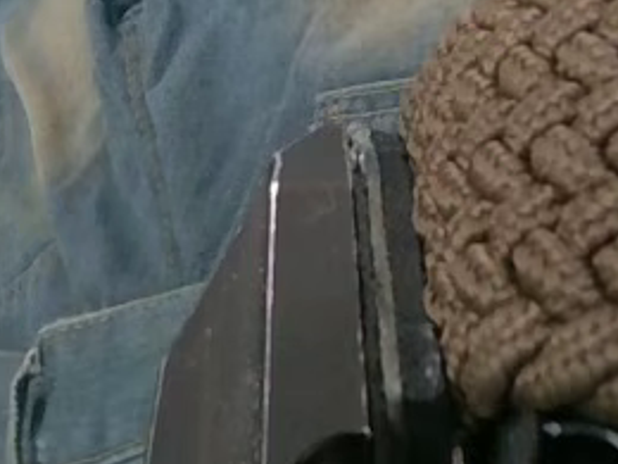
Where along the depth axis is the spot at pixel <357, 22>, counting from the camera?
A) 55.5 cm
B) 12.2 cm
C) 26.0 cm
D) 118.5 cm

C

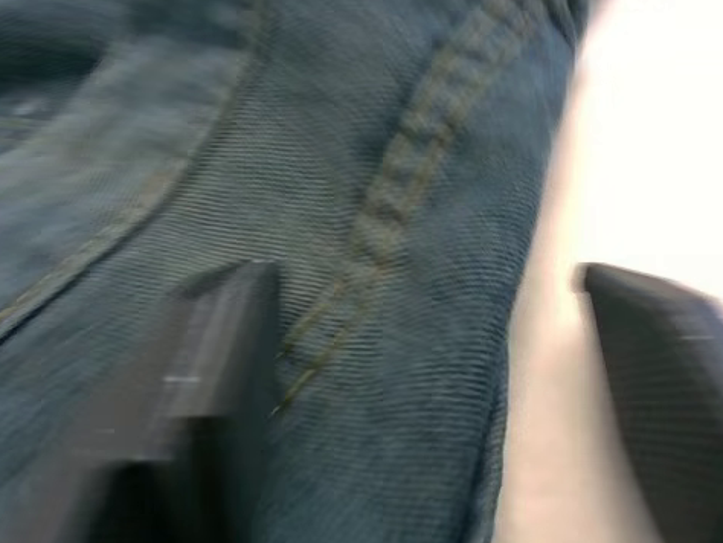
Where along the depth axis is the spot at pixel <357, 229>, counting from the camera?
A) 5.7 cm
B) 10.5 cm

B

